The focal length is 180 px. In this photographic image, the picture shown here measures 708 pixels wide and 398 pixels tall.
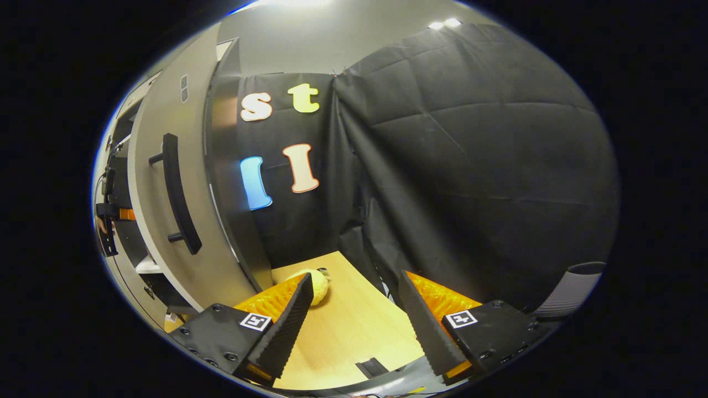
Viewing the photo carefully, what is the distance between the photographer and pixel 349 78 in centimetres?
86.3

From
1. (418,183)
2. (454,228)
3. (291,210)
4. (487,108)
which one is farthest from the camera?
(291,210)

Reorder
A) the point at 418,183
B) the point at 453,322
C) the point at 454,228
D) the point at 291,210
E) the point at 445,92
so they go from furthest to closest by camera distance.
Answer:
the point at 291,210, the point at 418,183, the point at 454,228, the point at 445,92, the point at 453,322

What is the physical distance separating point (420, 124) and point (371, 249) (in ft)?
2.61

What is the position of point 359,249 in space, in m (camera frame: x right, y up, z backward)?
(0.029, -0.325, -1.052)

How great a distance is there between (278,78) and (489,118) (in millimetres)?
1187

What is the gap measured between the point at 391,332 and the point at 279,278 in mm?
582

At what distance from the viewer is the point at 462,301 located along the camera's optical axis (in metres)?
0.08

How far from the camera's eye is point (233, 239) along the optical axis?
1.026 ft

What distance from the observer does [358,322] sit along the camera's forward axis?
44.1cm

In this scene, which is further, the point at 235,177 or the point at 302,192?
the point at 302,192

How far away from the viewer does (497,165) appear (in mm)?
395

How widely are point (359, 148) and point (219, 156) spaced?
743 mm

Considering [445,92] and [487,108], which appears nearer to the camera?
[487,108]

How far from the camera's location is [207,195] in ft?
0.86

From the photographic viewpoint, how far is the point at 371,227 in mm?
1013

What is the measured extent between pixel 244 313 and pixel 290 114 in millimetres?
1089

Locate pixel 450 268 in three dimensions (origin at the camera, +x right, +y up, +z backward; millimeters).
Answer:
(403, -314, -615)

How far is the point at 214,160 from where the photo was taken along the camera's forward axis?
27.9cm

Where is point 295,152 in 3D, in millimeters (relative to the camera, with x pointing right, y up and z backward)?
(-335, 323, -908)

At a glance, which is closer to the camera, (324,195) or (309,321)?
(309,321)

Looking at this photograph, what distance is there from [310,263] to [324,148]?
29.86 inches

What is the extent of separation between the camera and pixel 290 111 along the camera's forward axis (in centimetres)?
86.3
